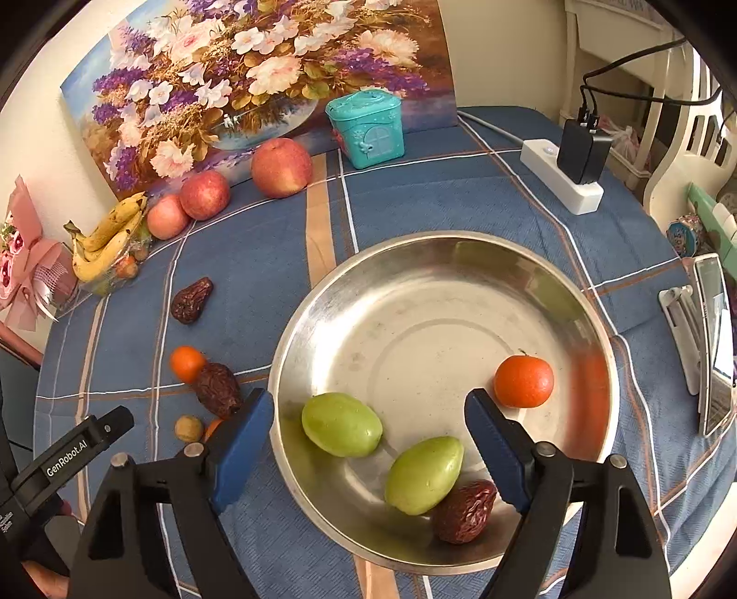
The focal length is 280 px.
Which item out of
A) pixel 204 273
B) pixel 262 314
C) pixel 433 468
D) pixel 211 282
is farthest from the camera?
pixel 204 273

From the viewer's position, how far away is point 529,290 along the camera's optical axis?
7.52 inches

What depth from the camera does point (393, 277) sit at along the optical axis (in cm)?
22.1

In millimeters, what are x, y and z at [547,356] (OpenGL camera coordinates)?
(133, -29, -177)

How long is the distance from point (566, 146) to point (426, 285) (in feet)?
0.73

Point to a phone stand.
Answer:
(681, 338)

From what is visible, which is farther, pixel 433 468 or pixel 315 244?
pixel 315 244

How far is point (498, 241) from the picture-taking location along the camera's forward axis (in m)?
0.20

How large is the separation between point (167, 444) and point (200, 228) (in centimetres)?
28.9

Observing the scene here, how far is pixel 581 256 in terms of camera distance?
0.20 metres

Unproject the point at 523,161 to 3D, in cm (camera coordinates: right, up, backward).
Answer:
(20.0, 19.8, -28.2)

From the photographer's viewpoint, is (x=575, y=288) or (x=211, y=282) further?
(x=211, y=282)

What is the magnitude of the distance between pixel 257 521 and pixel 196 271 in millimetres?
278

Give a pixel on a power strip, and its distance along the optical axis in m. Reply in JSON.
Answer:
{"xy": [564, 182], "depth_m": 0.226}

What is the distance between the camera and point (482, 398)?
9.6 cm

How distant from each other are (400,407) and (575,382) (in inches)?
5.10

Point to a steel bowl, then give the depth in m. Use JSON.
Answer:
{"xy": [415, 295], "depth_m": 0.222}

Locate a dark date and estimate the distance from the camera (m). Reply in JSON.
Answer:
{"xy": [464, 512], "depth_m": 0.121}

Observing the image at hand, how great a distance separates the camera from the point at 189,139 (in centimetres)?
30.0

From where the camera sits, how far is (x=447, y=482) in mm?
132

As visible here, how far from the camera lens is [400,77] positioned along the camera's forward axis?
283 millimetres

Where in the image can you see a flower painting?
[258, 79]
